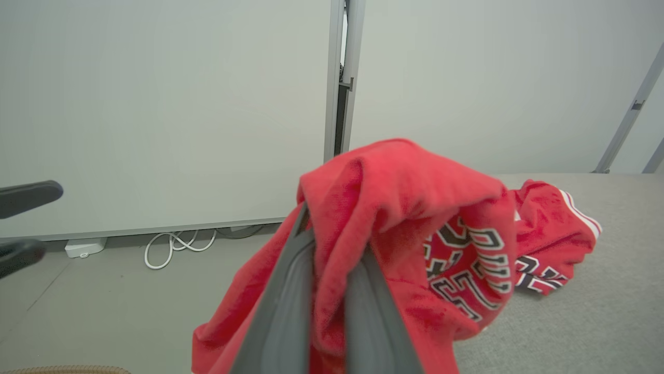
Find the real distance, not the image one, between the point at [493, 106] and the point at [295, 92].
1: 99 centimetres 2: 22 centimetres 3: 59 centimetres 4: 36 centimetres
3
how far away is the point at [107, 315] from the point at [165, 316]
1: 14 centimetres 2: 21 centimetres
1
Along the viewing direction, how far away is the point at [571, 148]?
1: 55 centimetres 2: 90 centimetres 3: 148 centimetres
2
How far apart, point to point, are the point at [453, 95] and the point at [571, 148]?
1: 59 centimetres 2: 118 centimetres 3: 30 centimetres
1
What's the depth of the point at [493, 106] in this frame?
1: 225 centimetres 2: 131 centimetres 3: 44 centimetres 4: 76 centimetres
4
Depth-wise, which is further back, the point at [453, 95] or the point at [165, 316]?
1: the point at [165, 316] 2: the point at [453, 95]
2
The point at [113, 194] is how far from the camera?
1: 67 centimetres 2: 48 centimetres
1
